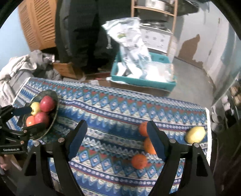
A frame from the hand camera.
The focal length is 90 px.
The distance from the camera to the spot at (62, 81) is 16.4 inches.
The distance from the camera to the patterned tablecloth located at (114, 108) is 13.1 inches.
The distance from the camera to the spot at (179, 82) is 35.8 inches.
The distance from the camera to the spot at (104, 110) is 12.9 inches.
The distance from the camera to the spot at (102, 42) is 20.1 inches.
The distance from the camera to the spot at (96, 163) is 9.0 inches.
